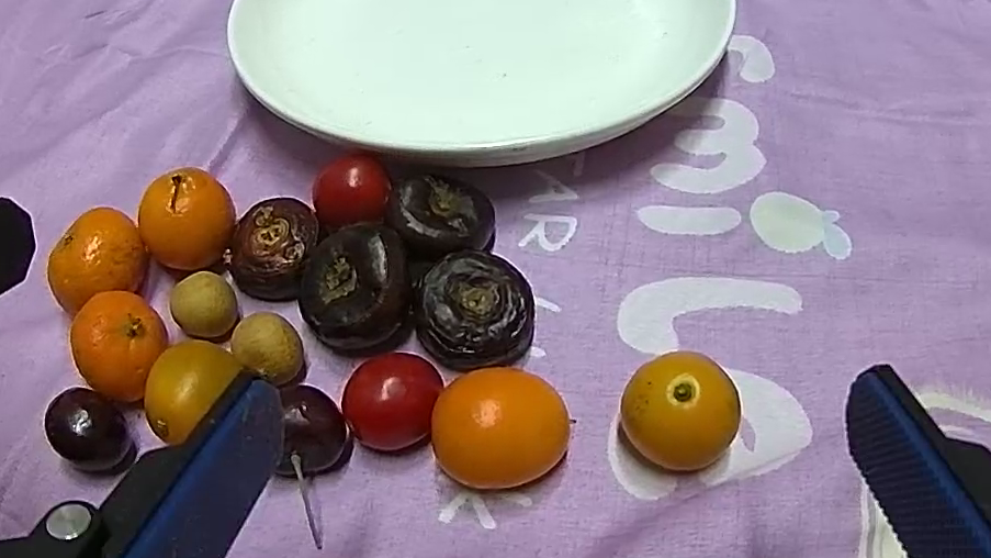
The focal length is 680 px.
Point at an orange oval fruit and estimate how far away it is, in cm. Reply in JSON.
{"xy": [502, 428], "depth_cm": 17.7}
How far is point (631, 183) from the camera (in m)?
0.28
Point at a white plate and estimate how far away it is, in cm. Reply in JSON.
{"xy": [447, 22], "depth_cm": 34.5}
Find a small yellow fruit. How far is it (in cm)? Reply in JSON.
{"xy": [203, 305], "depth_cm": 20.9}
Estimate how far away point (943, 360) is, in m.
0.21
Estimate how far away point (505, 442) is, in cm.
17.6
